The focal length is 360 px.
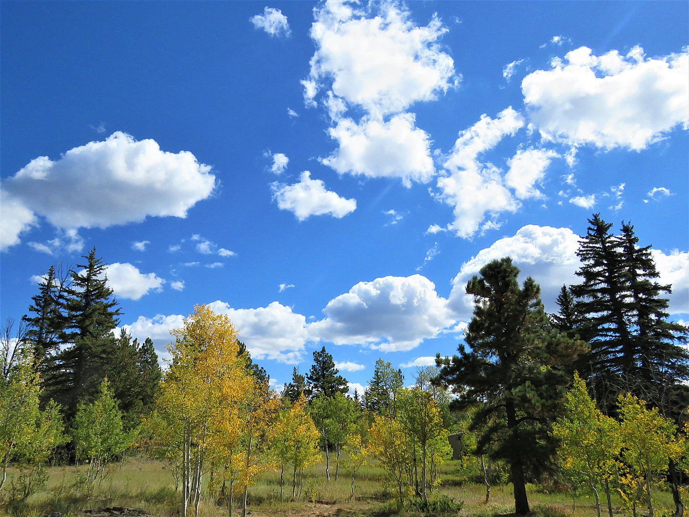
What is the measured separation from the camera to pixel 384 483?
948 inches

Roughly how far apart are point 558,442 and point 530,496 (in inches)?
532

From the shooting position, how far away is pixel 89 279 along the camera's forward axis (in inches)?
1569

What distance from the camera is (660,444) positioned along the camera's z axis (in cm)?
1277

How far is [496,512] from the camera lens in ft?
60.2

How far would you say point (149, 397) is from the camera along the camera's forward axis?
46031 mm

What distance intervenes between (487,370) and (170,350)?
1603 cm

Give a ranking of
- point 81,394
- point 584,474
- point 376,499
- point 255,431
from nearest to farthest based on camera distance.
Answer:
point 584,474, point 255,431, point 376,499, point 81,394

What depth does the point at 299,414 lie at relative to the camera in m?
27.3

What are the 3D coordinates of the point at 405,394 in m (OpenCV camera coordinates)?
(3.65, 8.12, 21.64)

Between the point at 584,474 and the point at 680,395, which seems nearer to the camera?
the point at 584,474

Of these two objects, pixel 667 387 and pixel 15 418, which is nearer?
pixel 15 418

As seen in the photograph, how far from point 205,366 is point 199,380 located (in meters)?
1.21

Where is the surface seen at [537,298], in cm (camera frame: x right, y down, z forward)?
(1033, 213, 1934)

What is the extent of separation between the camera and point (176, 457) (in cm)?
1839

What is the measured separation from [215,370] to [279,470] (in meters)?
25.1

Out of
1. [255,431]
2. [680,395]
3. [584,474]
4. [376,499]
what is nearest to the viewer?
[584,474]

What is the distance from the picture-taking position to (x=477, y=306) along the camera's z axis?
66.5 feet

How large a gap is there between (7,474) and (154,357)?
37441 mm

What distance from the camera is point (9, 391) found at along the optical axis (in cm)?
1622

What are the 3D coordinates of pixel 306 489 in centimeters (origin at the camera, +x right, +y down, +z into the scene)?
(-310, 1871, 2934)

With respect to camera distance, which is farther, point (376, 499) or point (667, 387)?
point (376, 499)

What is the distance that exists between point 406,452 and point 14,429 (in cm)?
1989
